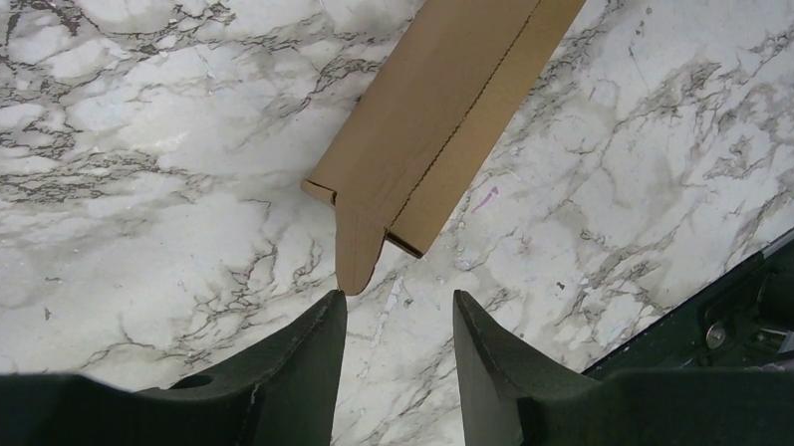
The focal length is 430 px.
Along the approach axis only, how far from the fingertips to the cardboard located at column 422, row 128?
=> ~6.4 centimetres
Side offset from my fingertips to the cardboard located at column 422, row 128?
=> right by 0.9 centimetres
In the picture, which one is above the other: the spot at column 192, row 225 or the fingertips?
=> the spot at column 192, row 225
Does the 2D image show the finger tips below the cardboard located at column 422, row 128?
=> yes
